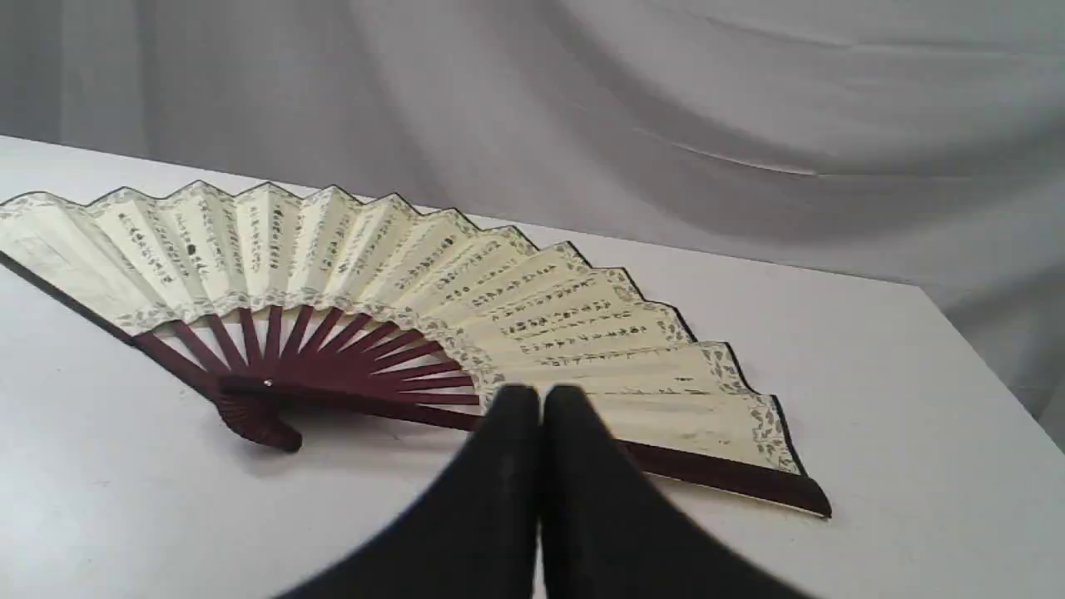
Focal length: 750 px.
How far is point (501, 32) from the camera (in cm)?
132.7
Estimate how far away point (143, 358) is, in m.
0.439
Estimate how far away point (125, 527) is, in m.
0.336
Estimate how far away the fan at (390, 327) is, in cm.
49.0
